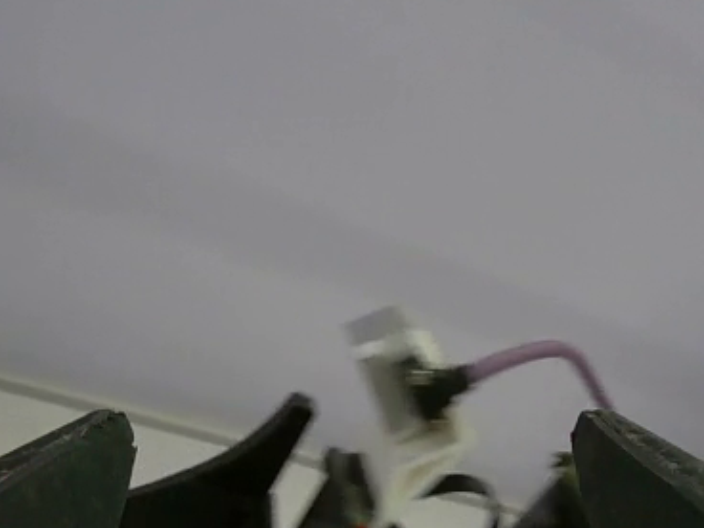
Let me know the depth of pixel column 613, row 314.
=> 89.1 cm
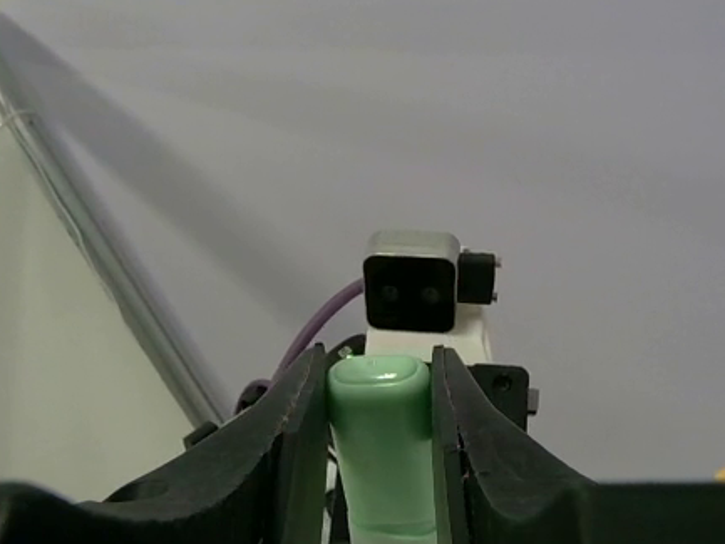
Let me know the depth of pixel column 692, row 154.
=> 63.5 cm
